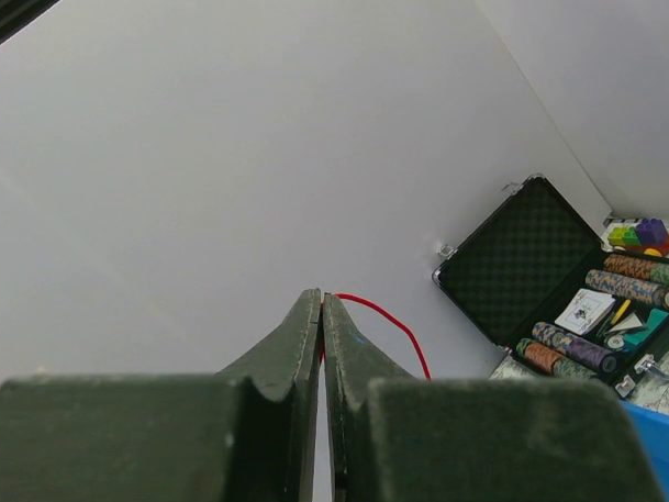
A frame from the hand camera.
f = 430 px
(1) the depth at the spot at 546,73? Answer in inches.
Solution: Its depth is about 33.2 in.
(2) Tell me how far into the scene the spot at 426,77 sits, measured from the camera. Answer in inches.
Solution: It's roughly 31.7 in from the lens.
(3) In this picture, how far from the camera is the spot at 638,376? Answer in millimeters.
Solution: Looks like 647 mm.
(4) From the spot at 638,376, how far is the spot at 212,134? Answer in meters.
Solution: Close to 0.752 m.
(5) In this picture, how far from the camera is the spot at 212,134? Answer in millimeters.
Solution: I'd say 683 mm.
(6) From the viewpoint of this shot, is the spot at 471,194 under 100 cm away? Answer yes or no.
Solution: yes
